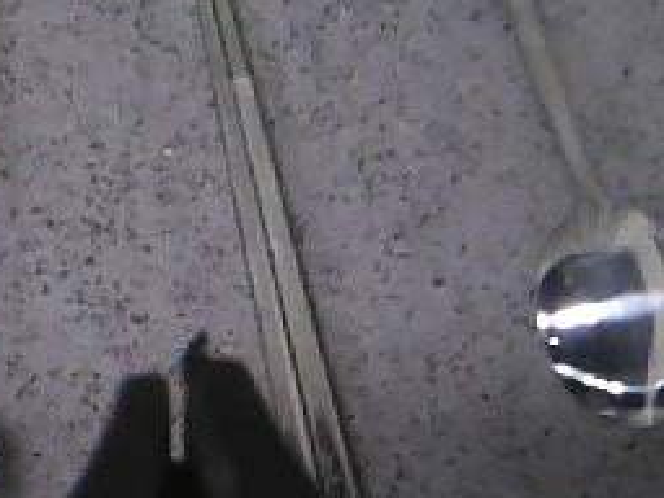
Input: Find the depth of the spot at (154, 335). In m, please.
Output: 0.300
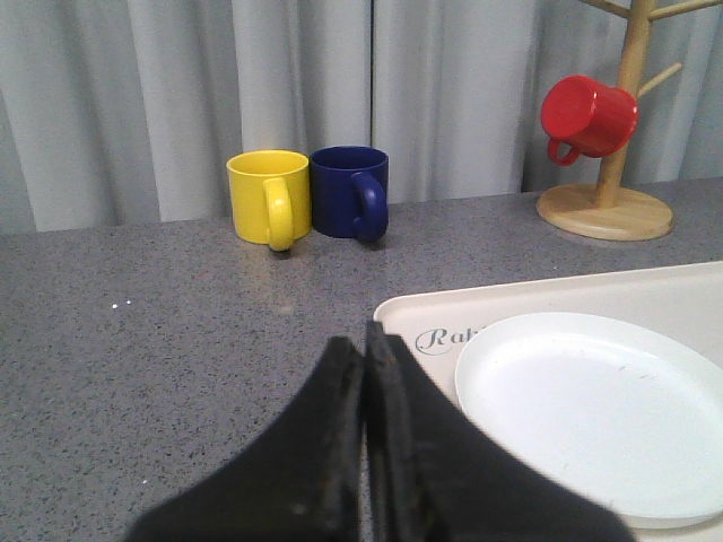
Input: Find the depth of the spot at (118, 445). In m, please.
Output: 0.350
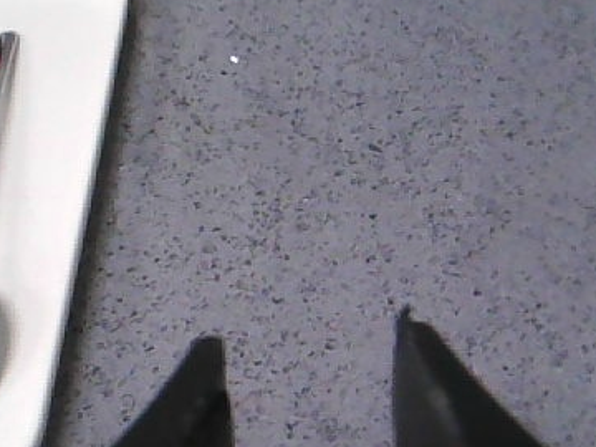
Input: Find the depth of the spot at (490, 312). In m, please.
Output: 0.283
